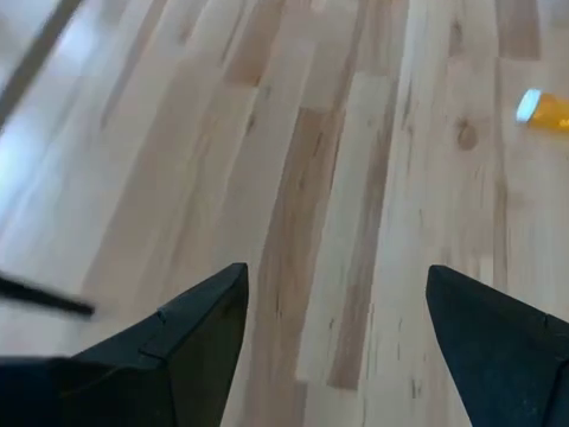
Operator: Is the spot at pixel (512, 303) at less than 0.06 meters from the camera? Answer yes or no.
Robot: no
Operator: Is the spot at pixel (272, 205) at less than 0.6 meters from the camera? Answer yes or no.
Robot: yes
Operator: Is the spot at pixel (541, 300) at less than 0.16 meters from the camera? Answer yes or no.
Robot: no
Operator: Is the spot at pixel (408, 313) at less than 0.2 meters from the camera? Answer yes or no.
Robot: no
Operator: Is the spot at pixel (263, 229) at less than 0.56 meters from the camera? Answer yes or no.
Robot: yes
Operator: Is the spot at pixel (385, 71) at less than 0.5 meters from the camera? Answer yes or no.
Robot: yes
